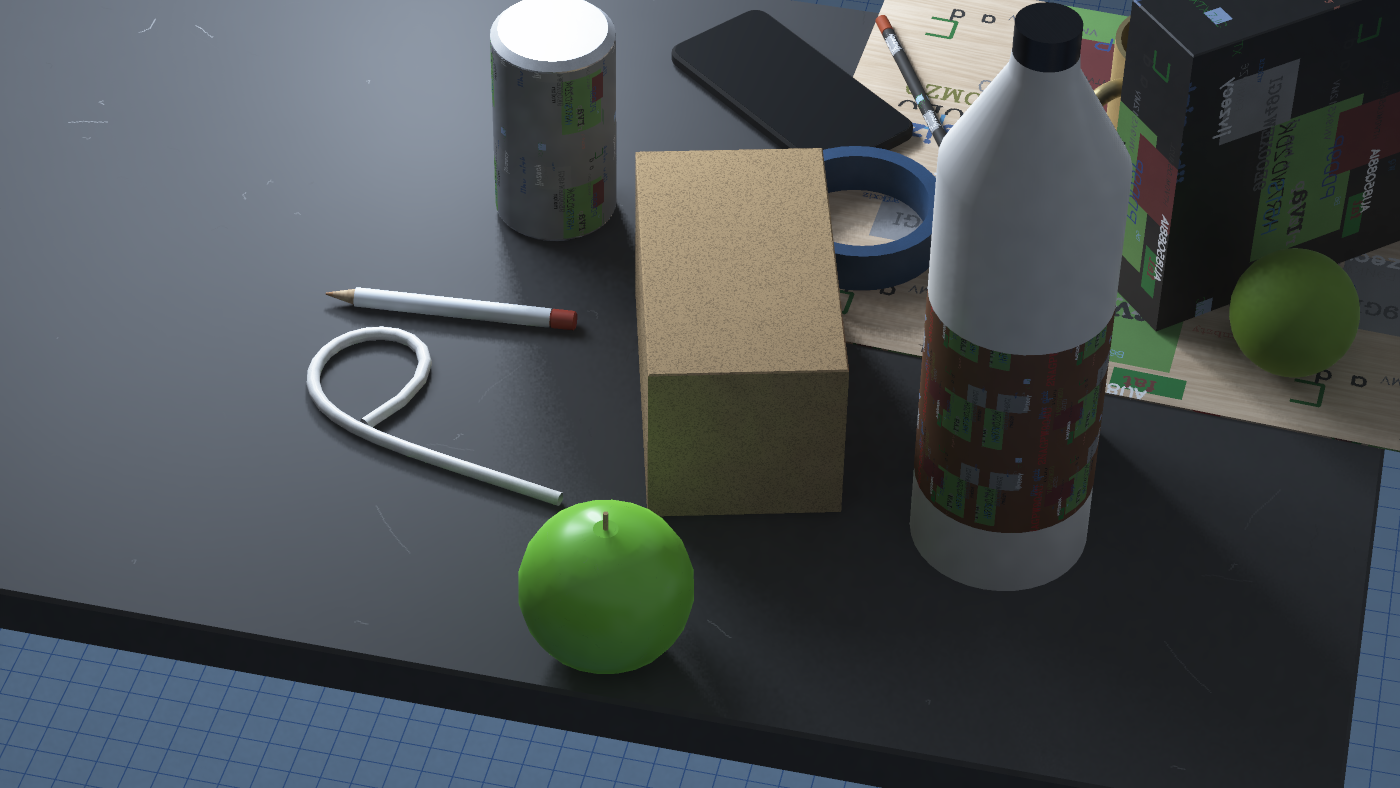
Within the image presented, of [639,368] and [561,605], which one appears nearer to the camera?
[561,605]

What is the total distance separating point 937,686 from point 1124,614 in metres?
0.105

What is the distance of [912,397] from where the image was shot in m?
1.803

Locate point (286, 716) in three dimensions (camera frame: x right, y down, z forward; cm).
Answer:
(-34.4, 26.8, 290.3)

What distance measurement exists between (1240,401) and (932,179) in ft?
0.706

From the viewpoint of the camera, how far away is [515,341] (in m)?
1.831

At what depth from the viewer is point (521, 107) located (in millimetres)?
1829

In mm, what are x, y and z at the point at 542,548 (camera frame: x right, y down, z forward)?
(-73, 72, 1626)

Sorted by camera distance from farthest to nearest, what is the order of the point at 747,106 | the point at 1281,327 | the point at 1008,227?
the point at 747,106 → the point at 1281,327 → the point at 1008,227

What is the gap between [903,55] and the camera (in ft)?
6.573

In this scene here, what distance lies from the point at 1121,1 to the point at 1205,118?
75.99 inches

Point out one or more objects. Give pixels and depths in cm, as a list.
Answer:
- pen (458, 308): 183.7 cm
- box (739, 333): 169.2 cm

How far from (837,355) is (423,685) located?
0.254 m

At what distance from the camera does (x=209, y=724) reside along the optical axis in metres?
2.895

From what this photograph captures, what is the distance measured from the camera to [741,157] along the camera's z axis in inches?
70.55

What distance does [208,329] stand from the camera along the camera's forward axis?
6.020 feet

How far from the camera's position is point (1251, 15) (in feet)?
5.718

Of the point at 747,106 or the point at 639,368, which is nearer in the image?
the point at 639,368
